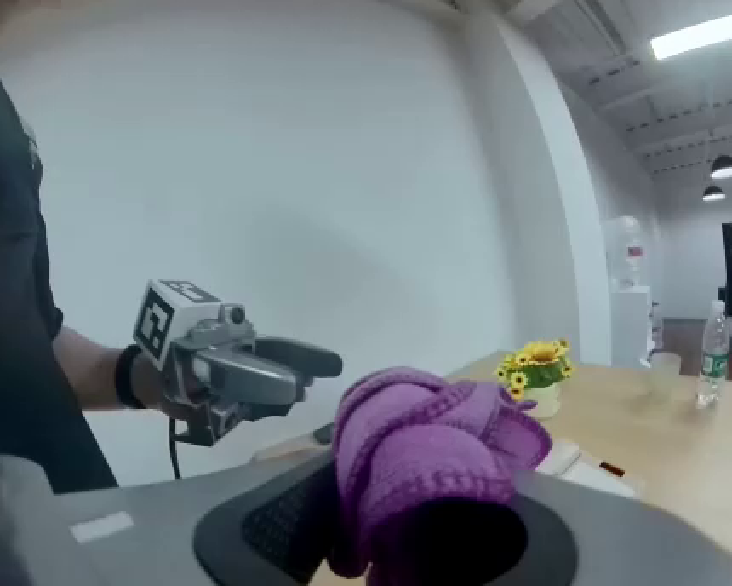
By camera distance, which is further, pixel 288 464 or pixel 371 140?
pixel 371 140

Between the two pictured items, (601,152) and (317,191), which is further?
(601,152)

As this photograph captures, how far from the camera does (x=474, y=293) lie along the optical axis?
1003mm

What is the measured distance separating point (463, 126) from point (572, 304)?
964 millimetres

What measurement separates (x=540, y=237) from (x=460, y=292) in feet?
1.718

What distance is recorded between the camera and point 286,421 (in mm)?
668

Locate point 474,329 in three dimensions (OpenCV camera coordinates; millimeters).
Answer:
(442, 144, 989)

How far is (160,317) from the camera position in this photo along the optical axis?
0.193 m

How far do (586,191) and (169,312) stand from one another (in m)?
1.753

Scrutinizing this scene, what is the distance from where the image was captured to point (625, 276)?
121.2 cm

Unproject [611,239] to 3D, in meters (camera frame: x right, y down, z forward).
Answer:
(1.582, -0.408, 1.266)

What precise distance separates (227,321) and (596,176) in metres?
3.344

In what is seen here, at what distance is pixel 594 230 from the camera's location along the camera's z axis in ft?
3.655

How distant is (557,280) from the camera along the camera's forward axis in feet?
3.319

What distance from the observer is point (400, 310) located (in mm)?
854

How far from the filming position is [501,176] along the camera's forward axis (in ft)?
3.809

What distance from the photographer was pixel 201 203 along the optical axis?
637 mm

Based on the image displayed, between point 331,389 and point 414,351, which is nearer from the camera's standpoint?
point 331,389

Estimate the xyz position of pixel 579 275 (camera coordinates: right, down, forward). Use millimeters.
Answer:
(972, -111, 966)

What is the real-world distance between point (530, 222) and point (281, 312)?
1156 mm

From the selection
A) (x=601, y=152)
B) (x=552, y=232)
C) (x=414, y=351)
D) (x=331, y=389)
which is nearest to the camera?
(x=331, y=389)

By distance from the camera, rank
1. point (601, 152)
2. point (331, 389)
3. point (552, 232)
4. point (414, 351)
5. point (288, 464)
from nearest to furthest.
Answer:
point (288, 464) < point (331, 389) < point (414, 351) < point (552, 232) < point (601, 152)

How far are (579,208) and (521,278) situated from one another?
47.8 cm
